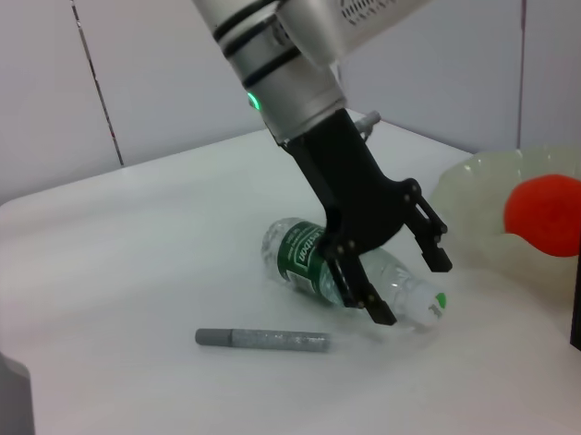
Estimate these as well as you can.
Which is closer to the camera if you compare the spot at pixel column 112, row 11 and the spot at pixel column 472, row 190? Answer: spot at pixel column 472, row 190
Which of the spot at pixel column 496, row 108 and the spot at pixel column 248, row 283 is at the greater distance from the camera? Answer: spot at pixel column 496, row 108
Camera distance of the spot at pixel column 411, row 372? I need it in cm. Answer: 41.1
